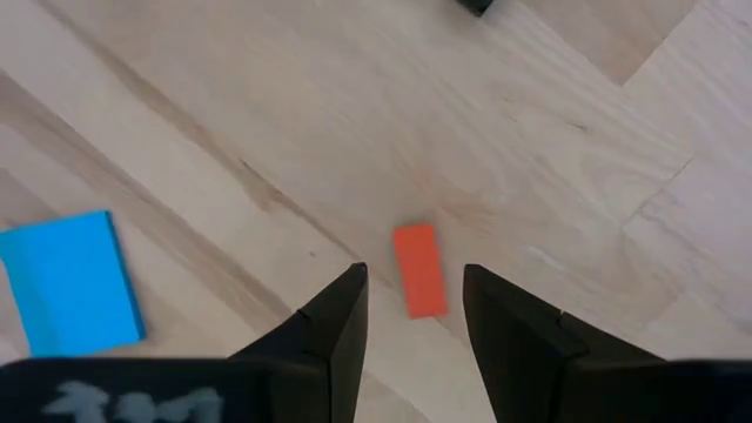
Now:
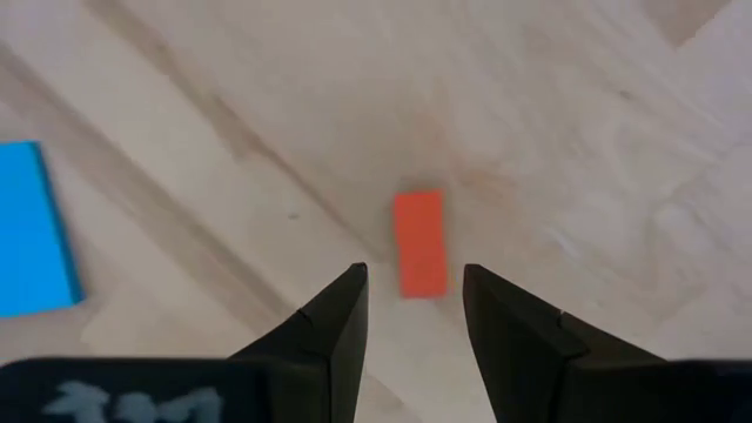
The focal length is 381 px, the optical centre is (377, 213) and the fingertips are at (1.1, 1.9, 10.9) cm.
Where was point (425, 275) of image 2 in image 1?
[428, 296]
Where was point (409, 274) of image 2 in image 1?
[413, 295]
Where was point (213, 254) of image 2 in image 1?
[249, 290]
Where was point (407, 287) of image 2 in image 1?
[413, 307]
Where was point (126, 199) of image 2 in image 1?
[177, 249]
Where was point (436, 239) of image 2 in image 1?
[432, 264]
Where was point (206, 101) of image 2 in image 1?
[236, 167]
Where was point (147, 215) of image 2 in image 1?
[194, 261]
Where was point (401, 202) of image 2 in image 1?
[399, 234]
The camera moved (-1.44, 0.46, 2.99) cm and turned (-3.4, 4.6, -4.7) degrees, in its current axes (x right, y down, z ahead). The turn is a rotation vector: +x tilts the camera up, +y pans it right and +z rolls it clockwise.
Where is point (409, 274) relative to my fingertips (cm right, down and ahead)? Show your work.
Same point in image 1: (413, 295)
Lens distortion: small
Corrected for the turn = (413, 295) rotated by (3.4, -4.6, 4.7) degrees = (376, 273)
Parallax in x = 376 - 409 = -33 px
Pixels from centre = 376 - 377 = -1 px
Depth = (focal length * move right - pixels from centre * move ahead) / parallax = (381 * (-1.44) - (-1) * 2.99) / (-33) = (-548.64 - (-2.99)) / (-33) = -545.65 / (-33) = 16.5 cm
Right of the camera = (x - centre x) * depth / focal length = (409 - 377) * 16.5 / 381 = 1.4 cm
Down from the camera = (y - centre y) * depth / focal length = (274 - 213) * 16.5 / 381 = 2.6 cm
Offset = (right, down, depth) - fingertips = (1.4, 2.6, 16.5) - (1.1, 1.9, 10.9) = (0.3, 0.7, 5.6) cm
If I closed now, would that point be between the fingertips? no
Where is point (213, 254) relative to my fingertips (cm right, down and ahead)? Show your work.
Same point in image 1: (249, 290)
Lens distortion: small
Corrected for the turn = (249, 290) rotated by (3.4, -4.6, 4.7) degrees = (210, 257)
Parallax in x = 210 - 213 = -3 px, too small to triangulate
Estimated depth ≈ 17.7 cm
Right of the camera = (x - centre x) * depth / focal length = (213 - 377) * 17.7 / 381 = -7.6 cm
Down from the camera = (y - centre y) * depth / focal length = (254 - 213) * 17.7 / 381 = 1.9 cm
Offset = (right, down, depth) - fingertips = (-7.6, 1.9, 17.7) - (1.1, 1.9, 10.9) = (-8.7, 0.0, 6.8) cm
If I closed now, would that point be between the fingertips? no
